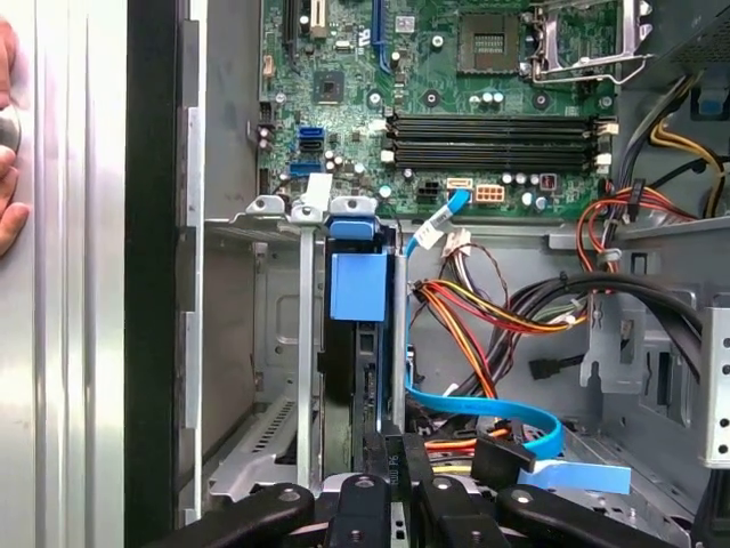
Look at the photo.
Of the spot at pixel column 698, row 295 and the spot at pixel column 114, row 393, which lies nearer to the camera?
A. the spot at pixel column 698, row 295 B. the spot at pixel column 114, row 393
A
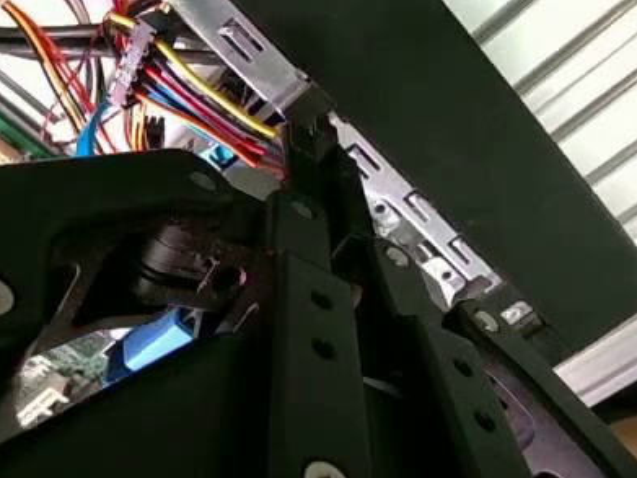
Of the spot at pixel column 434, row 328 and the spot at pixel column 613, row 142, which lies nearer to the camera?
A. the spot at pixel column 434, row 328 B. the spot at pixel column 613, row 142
A
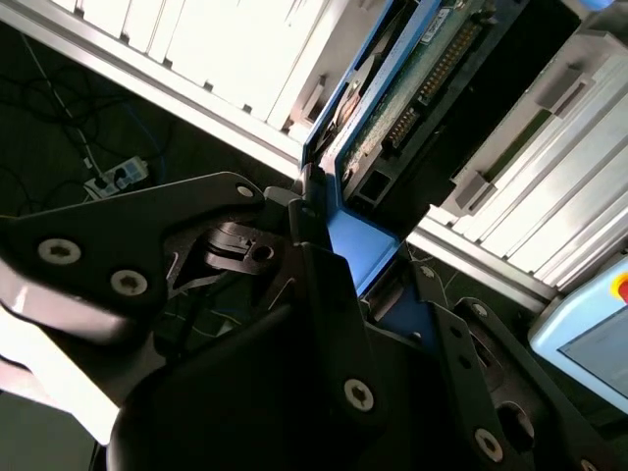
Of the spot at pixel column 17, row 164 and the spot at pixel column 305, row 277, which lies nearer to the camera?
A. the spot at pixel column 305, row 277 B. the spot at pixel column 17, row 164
A
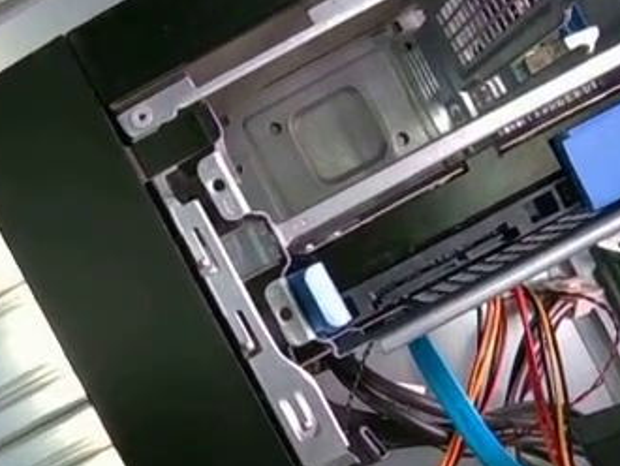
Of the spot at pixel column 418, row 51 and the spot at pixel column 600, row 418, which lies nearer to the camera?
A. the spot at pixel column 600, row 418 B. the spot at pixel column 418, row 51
A
